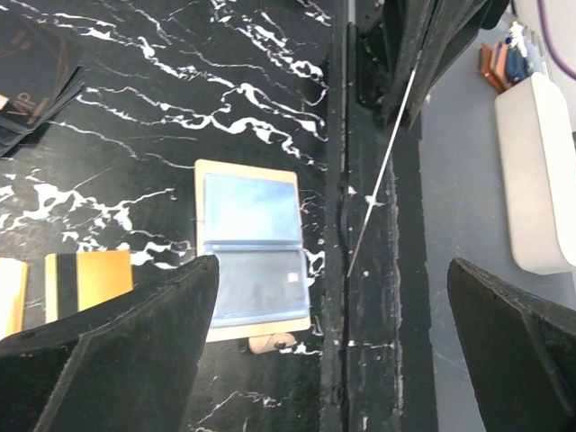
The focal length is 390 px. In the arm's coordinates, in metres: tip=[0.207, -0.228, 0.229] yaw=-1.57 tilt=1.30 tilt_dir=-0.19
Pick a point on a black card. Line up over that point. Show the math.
Black card: pixel (22, 60)
Spot straight below the gripper: (182, 319)
Error right in the picture ≈ -0.144 m
Error up in the picture ≈ 0.173 m
Picture right, in the arm's axes = (cos(yaw), sin(yaw)) = (cos(-1.57), sin(-1.57)) = (0.001, -1.000)
Picture up, in the arm's axes = (-sin(yaw), cos(yaw)) = (1.000, 0.001)
Move = error right · picture right + error up · picture up = -0.144 · (0.001, -1.000) + 0.173 · (1.000, 0.001) = (0.173, 0.144) m
Goal = tip + move = (0.207, -0.228) + (0.173, 0.144) = (0.380, -0.084) m
Length of the move = √(0.173² + 0.144²) = 0.225 m
Lined up to begin with (within 0.02 m)? 0.225 ≥ 0.02, so no
